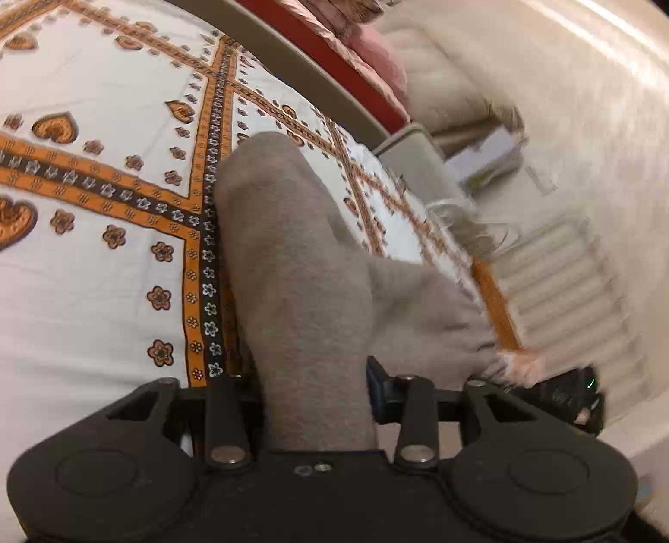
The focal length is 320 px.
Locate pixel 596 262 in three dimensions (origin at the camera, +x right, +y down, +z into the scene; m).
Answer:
(1.020, -0.049, 0.942)

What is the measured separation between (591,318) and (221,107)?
129.9cm

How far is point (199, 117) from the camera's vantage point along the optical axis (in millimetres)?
200

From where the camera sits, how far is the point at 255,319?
0.110 metres

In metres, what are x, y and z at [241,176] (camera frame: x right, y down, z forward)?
(-0.045, -0.047, 0.147)

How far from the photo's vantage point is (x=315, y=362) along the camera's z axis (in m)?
0.098

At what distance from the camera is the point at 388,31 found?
155.0 centimetres

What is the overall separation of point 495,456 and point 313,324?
0.070m

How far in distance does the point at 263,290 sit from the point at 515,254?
1.316 metres

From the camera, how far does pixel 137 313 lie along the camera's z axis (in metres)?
0.106

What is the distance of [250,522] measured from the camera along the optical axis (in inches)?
1.55

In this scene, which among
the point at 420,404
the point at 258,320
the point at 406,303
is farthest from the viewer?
the point at 406,303

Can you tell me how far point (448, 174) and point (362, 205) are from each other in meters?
0.896

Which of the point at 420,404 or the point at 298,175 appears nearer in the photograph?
the point at 420,404

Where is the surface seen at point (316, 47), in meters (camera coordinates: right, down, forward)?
(-0.050, -0.716, 0.843)

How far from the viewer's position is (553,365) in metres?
0.971

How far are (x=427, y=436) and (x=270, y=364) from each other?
54 mm

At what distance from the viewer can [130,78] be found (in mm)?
156

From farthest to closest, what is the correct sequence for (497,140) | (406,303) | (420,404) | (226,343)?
(497,140) > (406,303) > (226,343) > (420,404)

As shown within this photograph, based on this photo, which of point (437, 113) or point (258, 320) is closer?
point (258, 320)

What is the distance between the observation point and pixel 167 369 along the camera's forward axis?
0.105 meters

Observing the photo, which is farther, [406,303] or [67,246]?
[406,303]

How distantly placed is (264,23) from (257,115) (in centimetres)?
71.2
